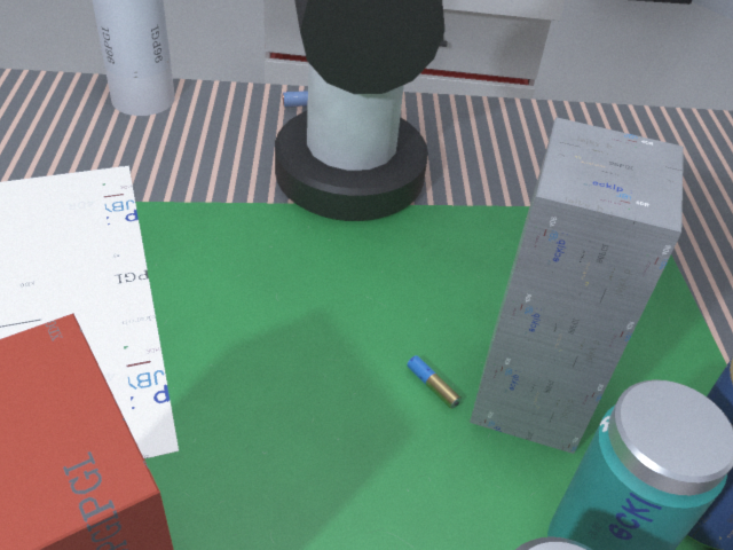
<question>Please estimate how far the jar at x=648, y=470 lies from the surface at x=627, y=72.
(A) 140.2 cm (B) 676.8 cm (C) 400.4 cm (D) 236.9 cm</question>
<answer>D</answer>
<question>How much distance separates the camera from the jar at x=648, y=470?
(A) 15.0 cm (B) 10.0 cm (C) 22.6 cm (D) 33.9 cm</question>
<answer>D</answer>
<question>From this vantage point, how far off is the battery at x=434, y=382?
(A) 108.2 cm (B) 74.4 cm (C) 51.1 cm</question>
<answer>C</answer>
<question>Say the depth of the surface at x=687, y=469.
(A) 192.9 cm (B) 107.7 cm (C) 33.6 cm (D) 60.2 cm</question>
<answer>C</answer>
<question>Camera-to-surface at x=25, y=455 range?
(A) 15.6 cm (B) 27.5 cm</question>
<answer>B</answer>
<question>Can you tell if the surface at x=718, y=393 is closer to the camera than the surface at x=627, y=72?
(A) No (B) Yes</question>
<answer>B</answer>
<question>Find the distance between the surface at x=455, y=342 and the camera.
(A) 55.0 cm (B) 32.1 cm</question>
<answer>A</answer>
